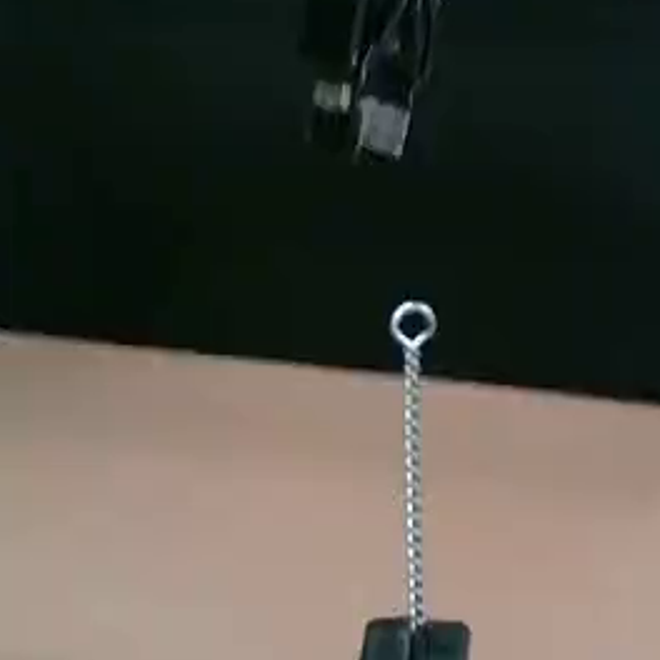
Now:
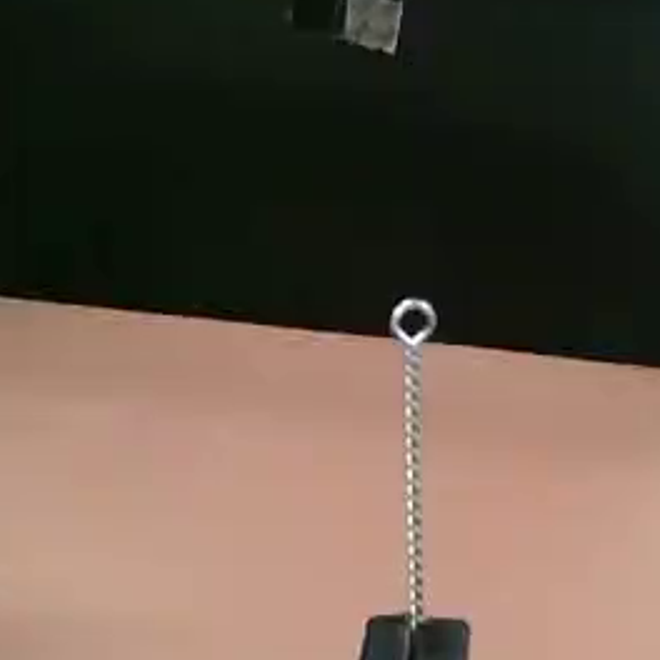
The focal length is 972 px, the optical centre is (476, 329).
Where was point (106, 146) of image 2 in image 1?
[152, 195]
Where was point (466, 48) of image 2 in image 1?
[497, 101]
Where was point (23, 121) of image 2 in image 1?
[74, 171]
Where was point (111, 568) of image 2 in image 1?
[162, 623]
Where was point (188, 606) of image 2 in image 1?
out of view
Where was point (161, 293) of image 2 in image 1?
[204, 335]
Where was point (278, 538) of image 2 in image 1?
[318, 592]
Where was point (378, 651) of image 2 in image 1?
on the gripper
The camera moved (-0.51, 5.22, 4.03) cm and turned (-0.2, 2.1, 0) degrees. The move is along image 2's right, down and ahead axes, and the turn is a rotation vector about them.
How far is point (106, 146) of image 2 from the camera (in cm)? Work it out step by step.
In image 1: (152, 195)
Lens distortion: small
Corrected for the turn = (152, 195) rotated by (0.2, -2.1, 0) degrees = (112, 190)
Shift in y = 190 - 146 = 44 px
Pixels from centre = 190 - 329 = -139 px
Depth = (focal length * move down - pixels from centre * move ahead) / shift = (972 * 5.22 - (-139) * 4.03) / 44 = (5073.84 - (-560.17)) / 44 = 5634.01 / 44 = 128.0 cm
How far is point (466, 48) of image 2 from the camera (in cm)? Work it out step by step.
In image 1: (497, 101)
Lens distortion: small
Corrected for the turn = (497, 101) rotated by (0.2, -2.1, 0) degrees = (461, 97)
Shift in y = 97 - 48 = 49 px
Pixels from centre = 97 - 329 = -232 px
Depth = (focal length * move down - pixels from centre * move ahead) / shift = (972 * 5.22 - (-232) * 4.03) / 49 = (5073.84 - (-934.96)) / 49 = 6008.8 / 49 = 122.6 cm
